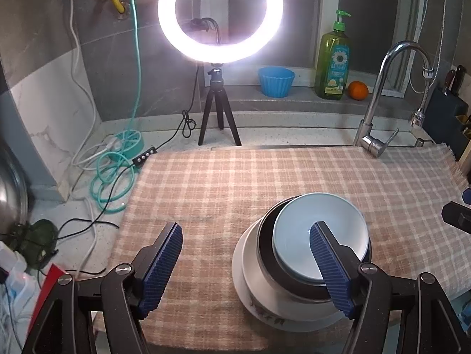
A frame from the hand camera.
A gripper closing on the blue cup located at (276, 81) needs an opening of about 97 mm.
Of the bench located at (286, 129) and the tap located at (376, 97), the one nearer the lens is the tap.
